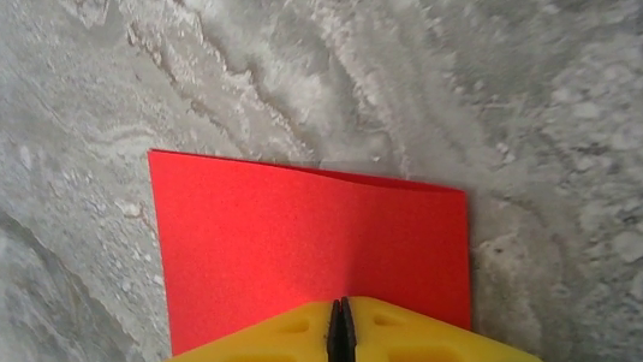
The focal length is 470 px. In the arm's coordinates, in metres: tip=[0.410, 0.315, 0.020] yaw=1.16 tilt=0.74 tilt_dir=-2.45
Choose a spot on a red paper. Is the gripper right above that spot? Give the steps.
Red paper: at (261, 238)
Going straight down, the gripper lands at: (351, 314)
Offset right in the picture ≈ -0.024 m
Offset up in the picture ≈ 0.012 m
Picture right, in the arm's axes = (cos(yaw), sin(yaw)) = (cos(1.16), sin(1.16)) = (0.399, 0.917)
Picture up, in the arm's axes = (-sin(yaw), cos(yaw)) = (-0.917, 0.399)
Move = offset right × picture right + offset up × picture up = -0.024 × (0.399, 0.917) + 0.012 × (-0.917, 0.399) = (-0.021, -0.017) m
Goal = tip + move = (0.410, 0.315) + (-0.021, -0.017) = (0.389, 0.298) m
Distance to move = √((-0.021)² + (-0.017)²) = 0.027 m
Lined up (within 0.02 m)? 0.027 ≥ 0.02, so no
